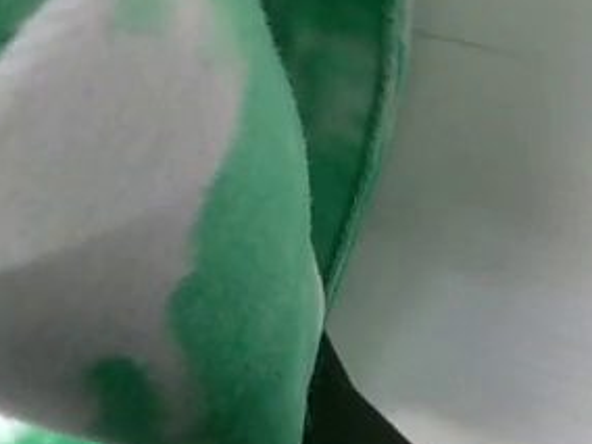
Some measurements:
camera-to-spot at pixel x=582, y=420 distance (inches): 6.0
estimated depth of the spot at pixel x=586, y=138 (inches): 4.8
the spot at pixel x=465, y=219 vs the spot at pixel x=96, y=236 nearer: spot at pixel x=96, y=236
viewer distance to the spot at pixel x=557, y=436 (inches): 6.2
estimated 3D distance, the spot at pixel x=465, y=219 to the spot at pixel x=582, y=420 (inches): 1.8
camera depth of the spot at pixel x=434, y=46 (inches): 5.0
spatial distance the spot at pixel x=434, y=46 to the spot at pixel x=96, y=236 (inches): 2.9
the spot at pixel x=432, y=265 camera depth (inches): 5.9
